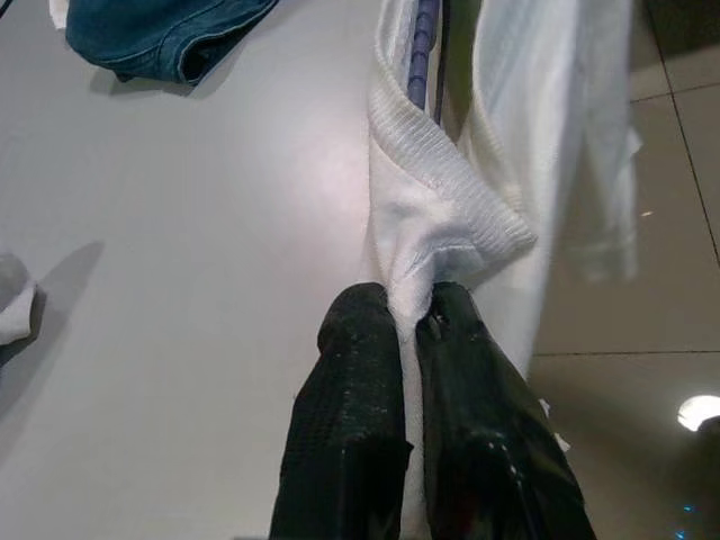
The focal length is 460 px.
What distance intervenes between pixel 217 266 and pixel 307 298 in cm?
6.6

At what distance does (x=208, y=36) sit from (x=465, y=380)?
0.35 metres

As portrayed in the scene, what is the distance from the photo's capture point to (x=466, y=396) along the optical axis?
0.201 ft

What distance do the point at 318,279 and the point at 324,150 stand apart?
0.258 feet

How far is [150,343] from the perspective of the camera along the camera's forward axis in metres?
0.24

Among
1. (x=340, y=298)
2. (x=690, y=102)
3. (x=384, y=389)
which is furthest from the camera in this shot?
(x=690, y=102)

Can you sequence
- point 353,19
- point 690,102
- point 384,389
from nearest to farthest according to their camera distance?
1. point 384,389
2. point 353,19
3. point 690,102

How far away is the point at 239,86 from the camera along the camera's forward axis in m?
0.31

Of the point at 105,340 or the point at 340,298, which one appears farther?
the point at 105,340

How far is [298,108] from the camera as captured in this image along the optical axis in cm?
27.2

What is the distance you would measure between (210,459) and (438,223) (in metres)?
0.16

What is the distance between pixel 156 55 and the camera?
1.109 ft

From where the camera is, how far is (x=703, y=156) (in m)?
0.85

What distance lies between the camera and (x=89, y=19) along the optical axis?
1.219 feet

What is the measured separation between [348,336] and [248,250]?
7.13 inches

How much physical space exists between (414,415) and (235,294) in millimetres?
173

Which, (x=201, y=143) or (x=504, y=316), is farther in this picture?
(x=201, y=143)

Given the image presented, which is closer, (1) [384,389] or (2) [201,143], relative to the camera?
(1) [384,389]

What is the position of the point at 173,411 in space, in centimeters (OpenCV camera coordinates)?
(-9.0, 6.5, 21.7)

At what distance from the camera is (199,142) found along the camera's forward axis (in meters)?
0.30

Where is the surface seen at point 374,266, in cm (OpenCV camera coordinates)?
(0.3, -0.2, 9.7)

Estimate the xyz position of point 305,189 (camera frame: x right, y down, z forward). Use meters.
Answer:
(-0.030, -0.046, 0.241)

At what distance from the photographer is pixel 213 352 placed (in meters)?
0.22
